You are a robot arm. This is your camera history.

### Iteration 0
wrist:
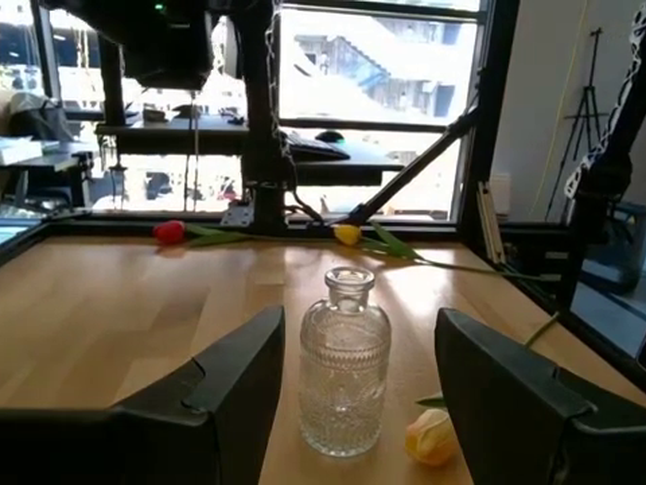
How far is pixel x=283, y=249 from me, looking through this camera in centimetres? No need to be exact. 75
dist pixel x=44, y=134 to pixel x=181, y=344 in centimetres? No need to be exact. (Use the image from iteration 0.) 296
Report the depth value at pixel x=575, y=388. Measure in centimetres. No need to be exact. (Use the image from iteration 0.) 6

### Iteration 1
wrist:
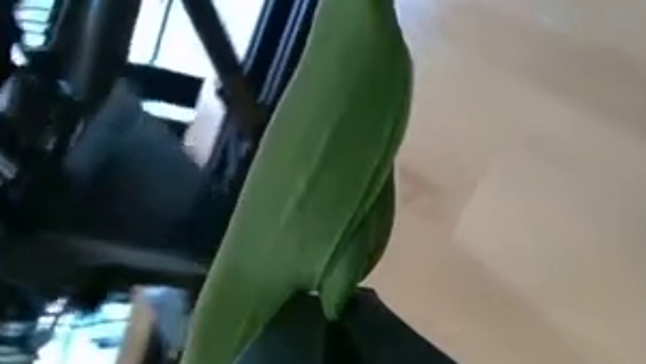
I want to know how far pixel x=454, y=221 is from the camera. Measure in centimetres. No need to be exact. 41
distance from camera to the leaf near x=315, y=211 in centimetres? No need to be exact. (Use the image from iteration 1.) 10
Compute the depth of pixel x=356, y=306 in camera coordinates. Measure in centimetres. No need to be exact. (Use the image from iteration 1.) 10
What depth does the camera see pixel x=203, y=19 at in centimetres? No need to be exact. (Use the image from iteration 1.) 51
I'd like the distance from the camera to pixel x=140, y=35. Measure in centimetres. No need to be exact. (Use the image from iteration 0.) 34
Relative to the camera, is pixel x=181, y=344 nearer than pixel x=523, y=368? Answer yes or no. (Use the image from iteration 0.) no
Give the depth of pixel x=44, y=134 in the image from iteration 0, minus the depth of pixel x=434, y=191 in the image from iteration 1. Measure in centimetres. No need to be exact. 236
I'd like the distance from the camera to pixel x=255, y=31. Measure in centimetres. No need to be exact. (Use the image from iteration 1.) 62
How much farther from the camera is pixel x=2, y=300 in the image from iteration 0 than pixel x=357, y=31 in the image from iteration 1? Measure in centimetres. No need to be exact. 43
